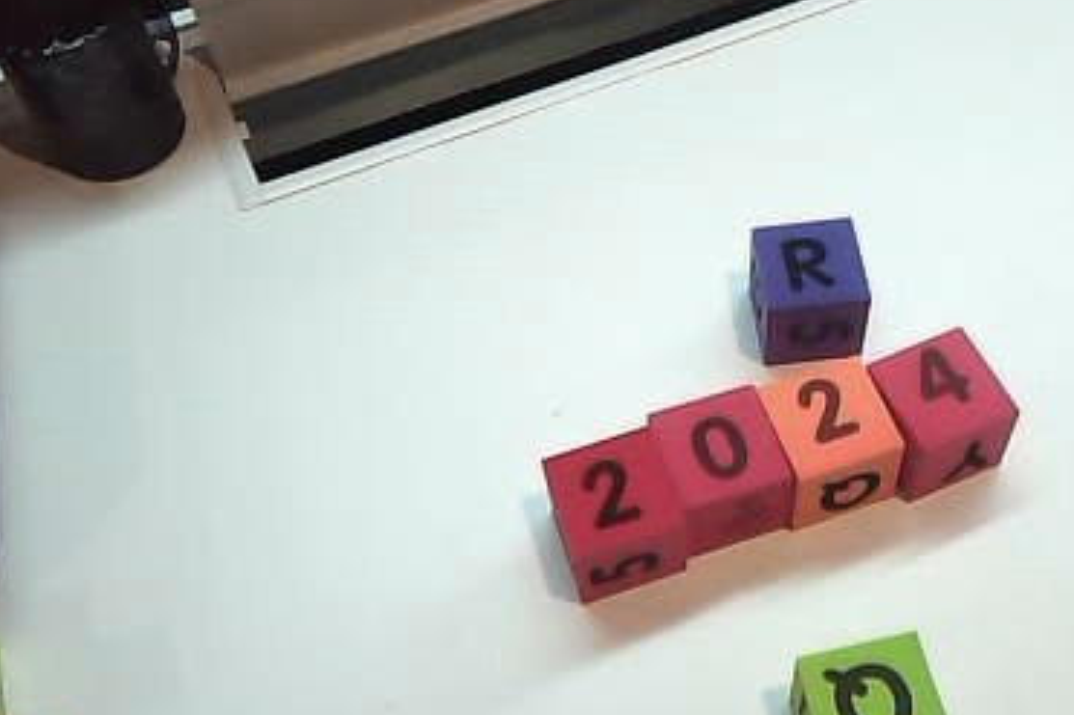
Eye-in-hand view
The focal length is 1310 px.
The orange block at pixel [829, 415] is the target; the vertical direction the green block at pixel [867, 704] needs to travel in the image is up.
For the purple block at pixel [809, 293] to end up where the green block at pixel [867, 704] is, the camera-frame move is 0.9 centimetres right, 15.6 centimetres down and 11.5 centimetres back.
